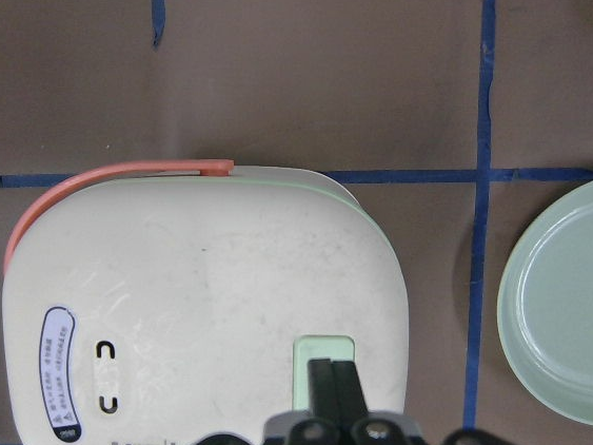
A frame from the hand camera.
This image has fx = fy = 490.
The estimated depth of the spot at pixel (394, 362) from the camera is 21 centimeters.
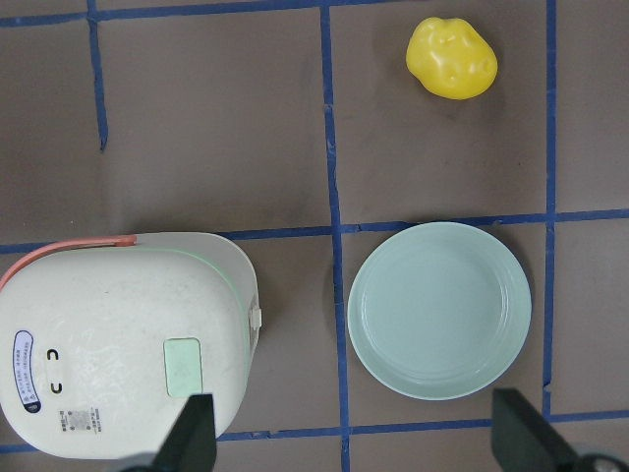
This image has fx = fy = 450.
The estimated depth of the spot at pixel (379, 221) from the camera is 51 centimeters.
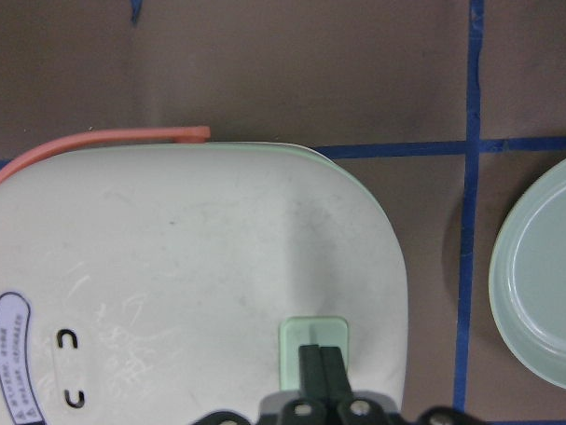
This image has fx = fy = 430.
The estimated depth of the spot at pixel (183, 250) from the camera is 16 centimeters.
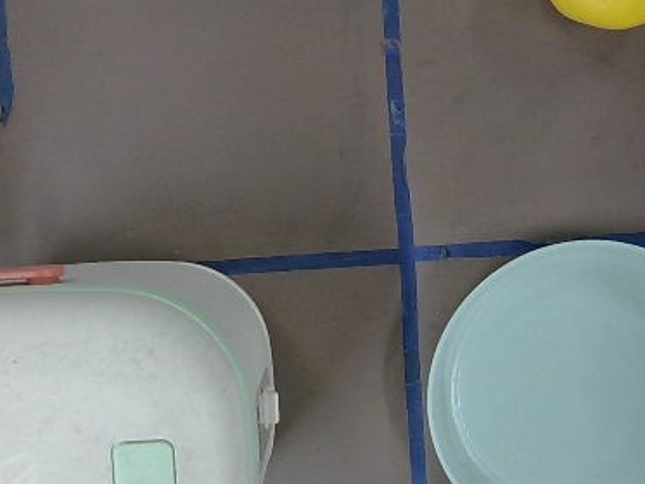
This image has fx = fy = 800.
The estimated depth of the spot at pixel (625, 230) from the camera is 50 centimeters.
